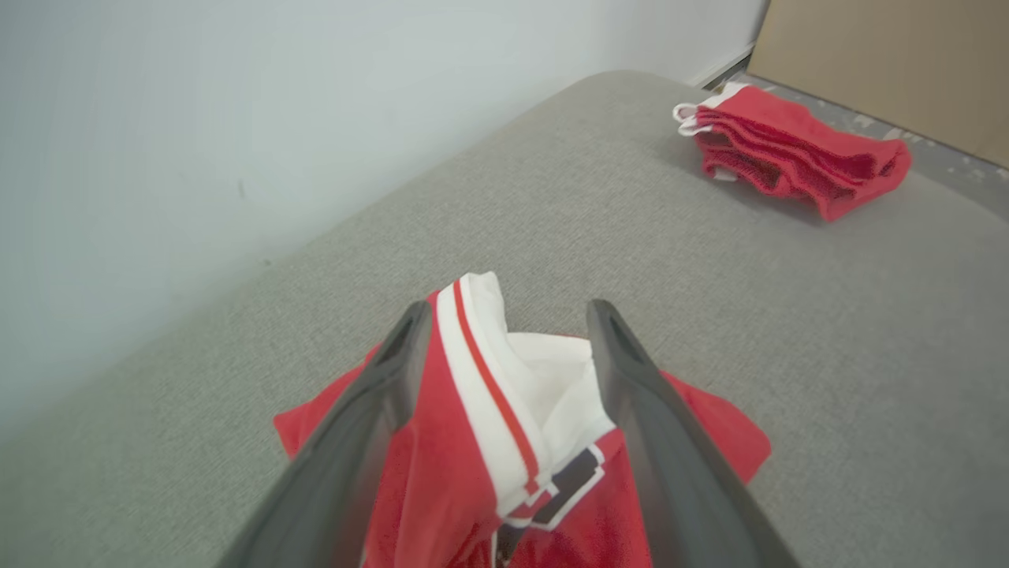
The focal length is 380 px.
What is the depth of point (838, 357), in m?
0.232
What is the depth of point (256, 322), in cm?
27.7
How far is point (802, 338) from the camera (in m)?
0.239
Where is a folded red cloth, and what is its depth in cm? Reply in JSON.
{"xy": [789, 150], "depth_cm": 27.3}
